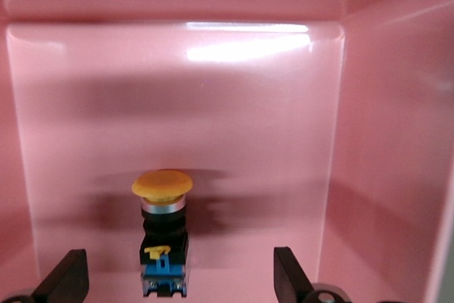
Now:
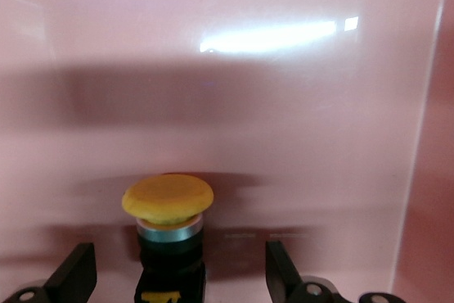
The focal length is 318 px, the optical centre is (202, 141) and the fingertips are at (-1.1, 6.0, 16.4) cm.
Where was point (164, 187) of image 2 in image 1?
[160, 178]
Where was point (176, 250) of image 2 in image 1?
[167, 219]
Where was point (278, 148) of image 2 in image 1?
[239, 146]
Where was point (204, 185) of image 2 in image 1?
[186, 177]
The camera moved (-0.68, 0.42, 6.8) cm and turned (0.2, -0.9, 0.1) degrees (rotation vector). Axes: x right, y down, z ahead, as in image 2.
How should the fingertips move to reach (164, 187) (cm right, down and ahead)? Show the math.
In image 1: (160, 178)
Lens distortion: small
Without the rotation = (160, 178) rotated by (-0.2, 0.9, -0.1) degrees = (165, 179)
Parallax in y = 179 − 187 = -8 px, too small to triangulate
Depth by eye ≈ 14.7 cm
Right of the camera = (x − centre x) × depth / focal length = (164 − 202) × 14.7 / 318 = -1.8 cm
Down from the camera = (y − centre y) × depth / focal length = (187 − 141) × 14.7 / 318 = 2.1 cm
Offset = (right, down, depth) − fingertips = (-1.8, 2.1, 14.7) − (-1.1, 6.0, 16.4) = (-0.7, -3.9, -1.7) cm
Between the fingers? no
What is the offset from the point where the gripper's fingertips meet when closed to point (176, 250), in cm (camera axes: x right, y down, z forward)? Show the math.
In image 1: (167, 219)
Lens distortion: small
Without the rotation = (167, 219) rotated by (-0.2, 0.9, -0.1) degrees = (172, 220)
Parallax in y = 220 − 250 = -30 px
Pixels from centre = 220 − 141 = 79 px
Depth = (focal length × move down − pixels from centre × move ahead) / parallax = (318 × 0.42 − 79 × 6.8) / (-30) = (133.56 − 537.2) / (-30) = -403.64 / (-30) = 13.5 cm
Right of the camera = (x − centre x) × depth / focal length = (176 − 202) × 13.5 / 318 = -1.1 cm
Down from the camera = (y − centre y) × depth / focal length = (250 − 141) × 13.5 / 318 = 4.6 cm
Offset = (right, down, depth) − fingertips = (-1.1, 4.6, 13.5) − (-1.1, 6.0, 16.4) = (0.0, -1.4, -2.9) cm
Between the fingers? maybe
